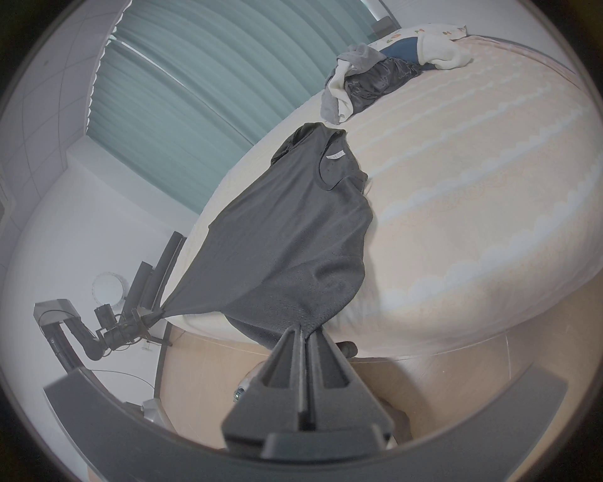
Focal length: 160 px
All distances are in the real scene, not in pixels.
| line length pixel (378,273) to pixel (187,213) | 2922 mm |
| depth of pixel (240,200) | 481 mm |
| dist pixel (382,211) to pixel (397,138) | 138 mm |
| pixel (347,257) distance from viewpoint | 132 mm |
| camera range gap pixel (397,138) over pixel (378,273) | 61 mm |
